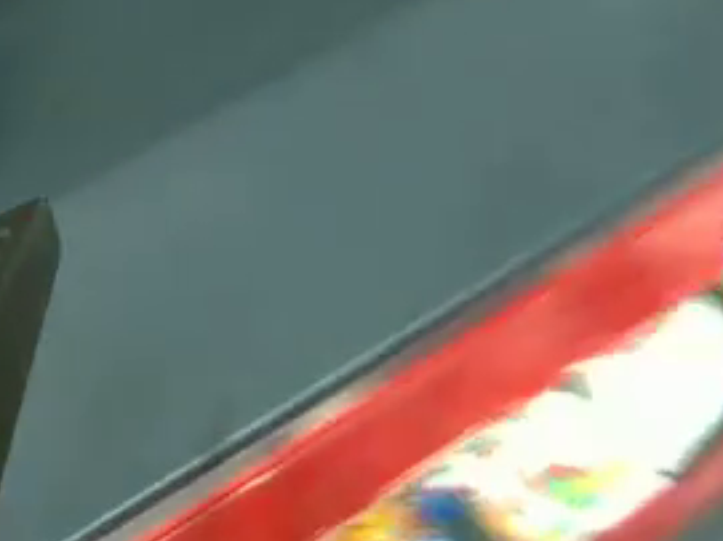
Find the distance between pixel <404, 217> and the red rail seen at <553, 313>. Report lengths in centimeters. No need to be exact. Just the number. 6
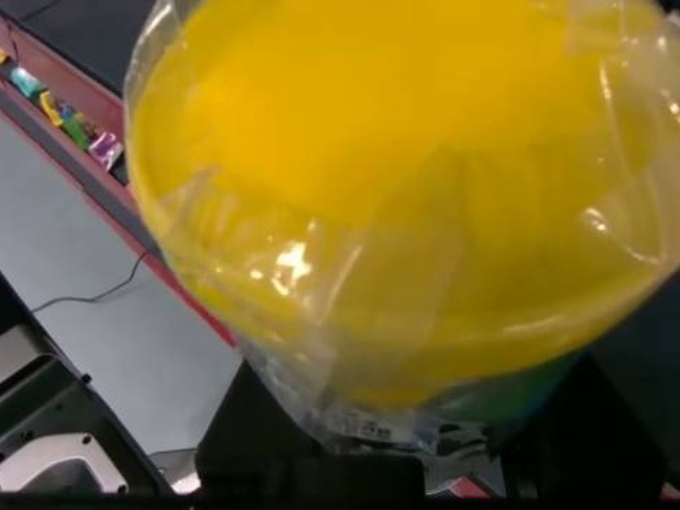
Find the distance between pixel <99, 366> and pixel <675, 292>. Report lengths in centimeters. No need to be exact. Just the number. 140
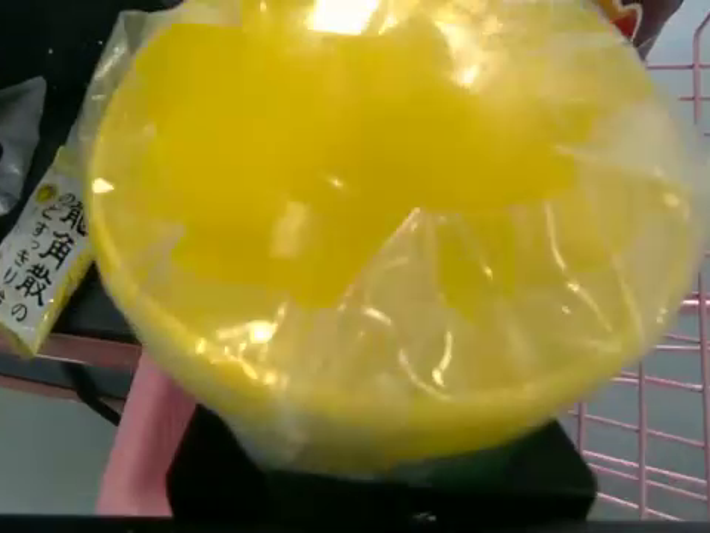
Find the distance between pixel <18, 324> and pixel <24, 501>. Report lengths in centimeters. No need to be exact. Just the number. 74
